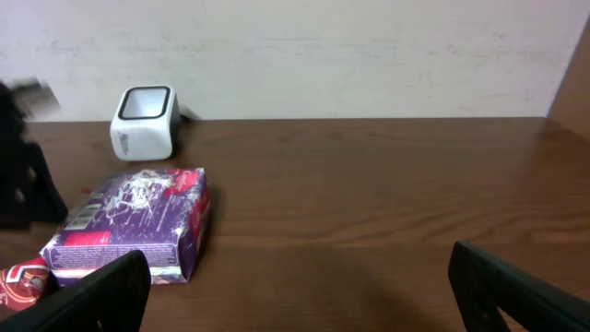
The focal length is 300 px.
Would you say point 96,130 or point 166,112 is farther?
point 96,130

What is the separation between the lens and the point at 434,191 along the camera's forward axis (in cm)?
40.1

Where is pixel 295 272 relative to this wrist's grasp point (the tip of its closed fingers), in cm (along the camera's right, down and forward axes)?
(0.3, 6.9, 19.5)

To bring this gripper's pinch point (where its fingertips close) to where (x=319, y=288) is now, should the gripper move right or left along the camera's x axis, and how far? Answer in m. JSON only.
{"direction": "right", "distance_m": 0.025}

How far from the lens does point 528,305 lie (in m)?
0.07

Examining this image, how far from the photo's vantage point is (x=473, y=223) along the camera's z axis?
13.60 inches

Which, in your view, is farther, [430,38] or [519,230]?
[430,38]

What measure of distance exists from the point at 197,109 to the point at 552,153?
639mm

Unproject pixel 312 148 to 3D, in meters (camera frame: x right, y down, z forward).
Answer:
(0.033, -0.027, 0.504)

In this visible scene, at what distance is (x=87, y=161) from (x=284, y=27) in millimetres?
397

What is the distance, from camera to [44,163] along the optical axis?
0.25 m

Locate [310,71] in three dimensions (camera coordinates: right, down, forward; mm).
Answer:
(34, -178, 570)

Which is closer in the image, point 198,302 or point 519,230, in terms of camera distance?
point 198,302

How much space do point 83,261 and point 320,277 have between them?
0.687 feet

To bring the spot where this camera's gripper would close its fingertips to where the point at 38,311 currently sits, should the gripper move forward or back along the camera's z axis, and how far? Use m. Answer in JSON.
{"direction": "back", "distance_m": 0.033}

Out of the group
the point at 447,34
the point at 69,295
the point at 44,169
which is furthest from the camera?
the point at 447,34

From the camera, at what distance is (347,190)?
404 mm

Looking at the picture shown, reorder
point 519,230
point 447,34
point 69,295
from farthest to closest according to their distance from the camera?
point 447,34
point 519,230
point 69,295

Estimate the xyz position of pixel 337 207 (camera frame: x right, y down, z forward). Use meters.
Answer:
(0.057, 0.053, 0.373)

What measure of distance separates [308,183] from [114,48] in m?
0.44

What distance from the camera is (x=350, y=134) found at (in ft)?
1.81

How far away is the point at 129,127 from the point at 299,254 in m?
0.32

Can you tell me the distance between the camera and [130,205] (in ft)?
0.93

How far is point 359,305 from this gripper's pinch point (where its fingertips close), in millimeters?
195

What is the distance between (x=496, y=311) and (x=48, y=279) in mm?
322

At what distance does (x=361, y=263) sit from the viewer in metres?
0.30

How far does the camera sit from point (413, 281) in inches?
11.00
